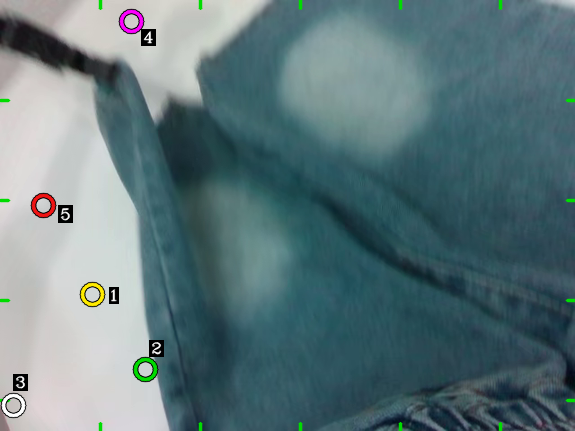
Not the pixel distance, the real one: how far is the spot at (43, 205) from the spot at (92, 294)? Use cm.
roughly 14.9 cm

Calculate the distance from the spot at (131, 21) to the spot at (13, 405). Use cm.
Around 41.4 cm, point to point.

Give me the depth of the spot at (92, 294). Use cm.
44.8 cm, roughly.

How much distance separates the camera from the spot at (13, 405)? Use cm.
Somewhere near 43.6 cm.

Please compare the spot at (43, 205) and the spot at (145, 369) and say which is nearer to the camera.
It's the spot at (145, 369).

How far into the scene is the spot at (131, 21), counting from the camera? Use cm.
The camera is 61.8 cm from the spot at (131, 21).

